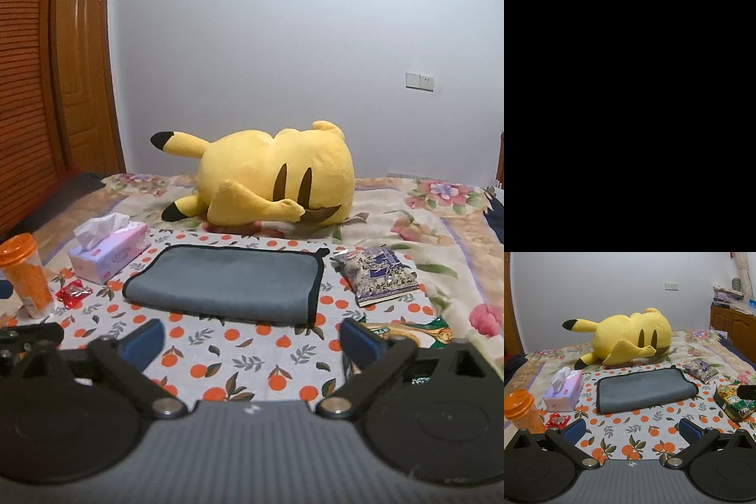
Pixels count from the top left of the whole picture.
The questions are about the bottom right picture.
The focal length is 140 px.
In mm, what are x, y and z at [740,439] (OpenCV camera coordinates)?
(77, 41, 71)

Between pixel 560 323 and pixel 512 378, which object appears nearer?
pixel 512 378

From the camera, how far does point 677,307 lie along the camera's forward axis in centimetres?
158.7

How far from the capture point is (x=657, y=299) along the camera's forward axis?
1.512 metres

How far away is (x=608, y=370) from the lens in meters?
0.588

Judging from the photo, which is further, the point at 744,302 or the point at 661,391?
the point at 744,302

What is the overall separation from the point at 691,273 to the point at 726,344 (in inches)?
47.60

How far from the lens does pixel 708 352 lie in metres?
0.756

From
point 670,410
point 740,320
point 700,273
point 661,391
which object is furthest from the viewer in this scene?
point 700,273

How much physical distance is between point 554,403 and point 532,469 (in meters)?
0.372

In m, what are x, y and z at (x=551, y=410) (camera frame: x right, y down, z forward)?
(-0.238, 0.094, 0.381)

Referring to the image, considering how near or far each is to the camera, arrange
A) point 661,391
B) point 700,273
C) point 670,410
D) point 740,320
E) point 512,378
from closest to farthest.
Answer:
point 670,410 → point 661,391 → point 512,378 → point 740,320 → point 700,273

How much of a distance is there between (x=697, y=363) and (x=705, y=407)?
0.217m

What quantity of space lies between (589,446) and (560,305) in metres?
1.649

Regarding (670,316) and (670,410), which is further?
(670,316)

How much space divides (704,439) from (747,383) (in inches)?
24.13

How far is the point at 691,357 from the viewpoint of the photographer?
0.684m

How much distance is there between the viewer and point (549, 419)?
0.345 meters

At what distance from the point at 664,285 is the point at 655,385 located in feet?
5.012

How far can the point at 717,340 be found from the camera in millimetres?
895

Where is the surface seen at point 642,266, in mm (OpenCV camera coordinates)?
(133, -1287, 1287)

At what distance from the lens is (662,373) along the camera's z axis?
51.9cm

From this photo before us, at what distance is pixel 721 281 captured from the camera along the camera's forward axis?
4.543ft
